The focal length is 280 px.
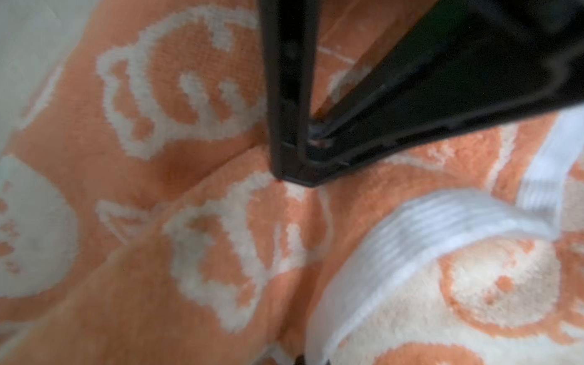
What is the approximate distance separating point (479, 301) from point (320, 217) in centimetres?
5.9

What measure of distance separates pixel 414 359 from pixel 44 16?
0.211 meters

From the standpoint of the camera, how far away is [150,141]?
9.2 centimetres

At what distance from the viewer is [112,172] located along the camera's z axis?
0.098 meters

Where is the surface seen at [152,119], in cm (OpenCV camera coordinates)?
(-4.3, -1.8, 9.1)

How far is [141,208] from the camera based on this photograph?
10.0 cm

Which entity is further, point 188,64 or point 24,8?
point 24,8

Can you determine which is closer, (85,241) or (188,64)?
(188,64)

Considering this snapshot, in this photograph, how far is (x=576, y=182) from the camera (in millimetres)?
86

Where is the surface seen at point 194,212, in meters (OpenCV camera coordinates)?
(-0.027, 0.008, 0.081)

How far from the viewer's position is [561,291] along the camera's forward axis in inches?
3.32

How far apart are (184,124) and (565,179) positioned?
124 millimetres

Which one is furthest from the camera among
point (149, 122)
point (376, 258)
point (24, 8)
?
point (24, 8)

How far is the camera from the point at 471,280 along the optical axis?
0.088m

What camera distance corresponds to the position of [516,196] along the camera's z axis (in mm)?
84

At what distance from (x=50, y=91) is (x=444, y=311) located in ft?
0.492

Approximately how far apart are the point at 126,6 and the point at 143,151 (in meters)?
0.042

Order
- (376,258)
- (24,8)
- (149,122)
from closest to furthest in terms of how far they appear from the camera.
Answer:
(376,258)
(149,122)
(24,8)

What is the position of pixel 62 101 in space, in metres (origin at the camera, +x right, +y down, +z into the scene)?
(-0.076, -0.025, 0.099)

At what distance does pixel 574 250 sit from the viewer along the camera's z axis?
8.5cm

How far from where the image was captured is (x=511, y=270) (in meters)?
0.087
